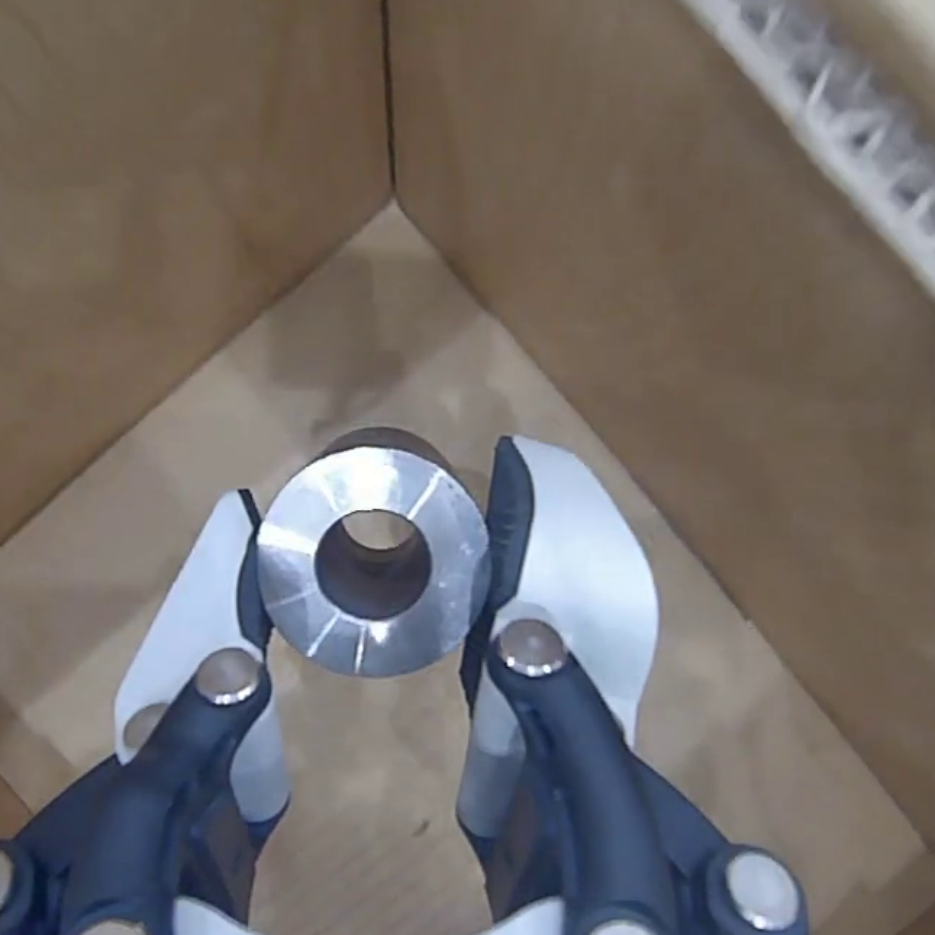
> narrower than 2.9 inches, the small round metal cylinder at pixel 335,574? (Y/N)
Y
